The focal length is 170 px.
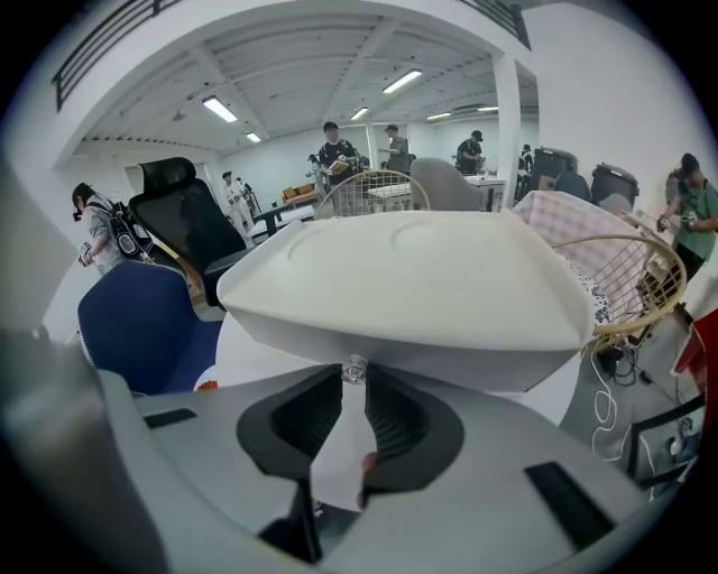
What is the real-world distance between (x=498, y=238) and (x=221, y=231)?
111.5cm

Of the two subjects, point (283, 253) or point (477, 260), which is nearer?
point (477, 260)

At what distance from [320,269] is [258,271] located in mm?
62

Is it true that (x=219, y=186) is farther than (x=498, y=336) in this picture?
Yes

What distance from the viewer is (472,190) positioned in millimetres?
678

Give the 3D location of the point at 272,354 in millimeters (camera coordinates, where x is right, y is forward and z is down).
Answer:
(-84, 148, 68)

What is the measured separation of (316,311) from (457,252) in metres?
0.102

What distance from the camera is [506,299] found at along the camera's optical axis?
76 mm

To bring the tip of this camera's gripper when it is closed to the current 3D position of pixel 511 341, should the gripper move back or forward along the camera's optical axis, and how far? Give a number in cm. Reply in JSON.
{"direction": "back", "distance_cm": 4.6}

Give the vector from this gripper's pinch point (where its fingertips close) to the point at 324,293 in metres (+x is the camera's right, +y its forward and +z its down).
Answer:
(-0.015, 0.000, -0.048)

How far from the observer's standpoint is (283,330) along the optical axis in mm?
113

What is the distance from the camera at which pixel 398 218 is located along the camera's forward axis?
0.151 m

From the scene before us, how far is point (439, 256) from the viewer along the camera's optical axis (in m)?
0.109

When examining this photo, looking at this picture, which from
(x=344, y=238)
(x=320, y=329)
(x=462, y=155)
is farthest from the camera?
(x=462, y=155)

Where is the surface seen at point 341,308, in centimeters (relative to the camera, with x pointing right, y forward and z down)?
(-1.0, 9.8, 1.4)

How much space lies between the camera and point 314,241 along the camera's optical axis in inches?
5.93

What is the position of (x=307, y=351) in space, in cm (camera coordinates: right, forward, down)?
(-3.9, 12.3, 5.2)

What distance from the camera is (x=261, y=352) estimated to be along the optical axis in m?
0.151

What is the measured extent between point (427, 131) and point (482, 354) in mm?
6945

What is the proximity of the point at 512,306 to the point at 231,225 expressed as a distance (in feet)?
3.950

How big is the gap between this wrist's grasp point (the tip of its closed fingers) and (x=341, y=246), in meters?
0.090

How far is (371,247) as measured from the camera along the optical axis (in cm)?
12.8

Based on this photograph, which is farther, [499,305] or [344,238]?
[344,238]

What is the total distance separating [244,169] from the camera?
4227 millimetres

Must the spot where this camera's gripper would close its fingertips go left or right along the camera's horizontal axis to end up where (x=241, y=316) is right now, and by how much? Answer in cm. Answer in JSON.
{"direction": "left", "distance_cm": 9.1}

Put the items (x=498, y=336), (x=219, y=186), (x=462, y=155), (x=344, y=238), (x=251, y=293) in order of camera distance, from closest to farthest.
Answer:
(x=498, y=336) → (x=251, y=293) → (x=344, y=238) → (x=462, y=155) → (x=219, y=186)

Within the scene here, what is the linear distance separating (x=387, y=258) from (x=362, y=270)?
0.77 inches
